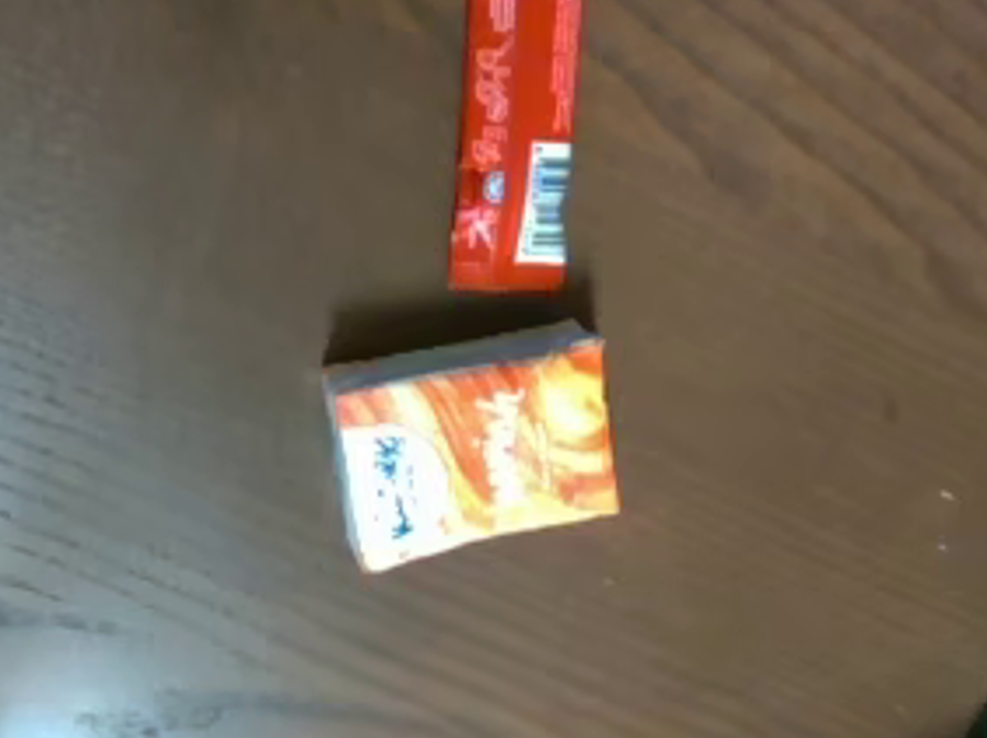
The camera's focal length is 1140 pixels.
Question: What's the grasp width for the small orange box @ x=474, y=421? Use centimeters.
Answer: 5.2cm

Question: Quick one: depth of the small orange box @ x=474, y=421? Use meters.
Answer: 0.296m

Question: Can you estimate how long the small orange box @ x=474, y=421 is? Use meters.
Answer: 0.073m

